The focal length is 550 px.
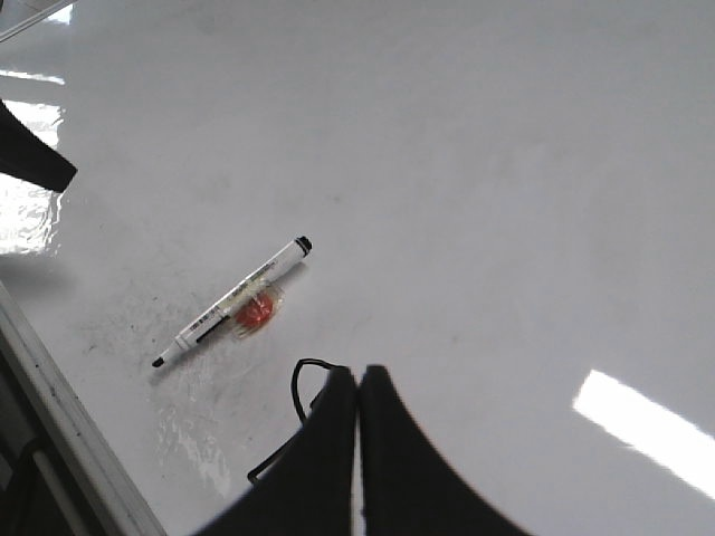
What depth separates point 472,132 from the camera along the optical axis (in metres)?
0.481

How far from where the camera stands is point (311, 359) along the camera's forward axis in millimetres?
379

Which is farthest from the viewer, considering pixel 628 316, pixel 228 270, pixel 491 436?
pixel 228 270

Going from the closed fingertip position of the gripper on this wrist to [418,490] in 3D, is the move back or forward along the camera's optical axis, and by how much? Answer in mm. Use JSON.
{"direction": "back", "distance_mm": 46}

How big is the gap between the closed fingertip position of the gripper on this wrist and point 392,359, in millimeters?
251

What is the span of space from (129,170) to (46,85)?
246 millimetres

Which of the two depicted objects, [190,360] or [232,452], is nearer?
[232,452]

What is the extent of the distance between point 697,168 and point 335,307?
28.5 centimetres

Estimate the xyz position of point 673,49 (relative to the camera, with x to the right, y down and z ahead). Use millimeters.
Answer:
(277, -184, 490)

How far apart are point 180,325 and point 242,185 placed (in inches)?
5.71

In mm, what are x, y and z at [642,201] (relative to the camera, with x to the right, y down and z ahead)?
(203, -40, 399)

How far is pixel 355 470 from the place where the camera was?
9.8 cm

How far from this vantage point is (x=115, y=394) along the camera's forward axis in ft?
1.288

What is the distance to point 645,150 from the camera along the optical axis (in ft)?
1.403

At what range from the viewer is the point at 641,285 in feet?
1.175

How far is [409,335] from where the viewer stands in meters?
0.373

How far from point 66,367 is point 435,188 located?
1.043ft

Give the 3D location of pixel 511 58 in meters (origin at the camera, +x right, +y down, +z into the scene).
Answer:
(0.144, -0.191, 0.531)

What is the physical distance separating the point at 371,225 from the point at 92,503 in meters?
0.269

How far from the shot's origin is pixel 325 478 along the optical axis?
0.074 m

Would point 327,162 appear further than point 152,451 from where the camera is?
Yes

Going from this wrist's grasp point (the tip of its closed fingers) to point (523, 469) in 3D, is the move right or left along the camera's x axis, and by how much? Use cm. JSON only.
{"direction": "right", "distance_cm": 8.9}

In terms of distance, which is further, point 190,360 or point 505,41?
point 505,41

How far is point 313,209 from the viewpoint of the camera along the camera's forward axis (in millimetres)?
465

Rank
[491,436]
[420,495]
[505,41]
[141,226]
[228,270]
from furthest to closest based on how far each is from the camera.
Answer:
[505,41], [141,226], [228,270], [491,436], [420,495]

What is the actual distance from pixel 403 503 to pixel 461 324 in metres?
0.308

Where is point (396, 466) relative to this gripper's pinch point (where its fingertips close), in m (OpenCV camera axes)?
(0.004, -0.002, -0.040)
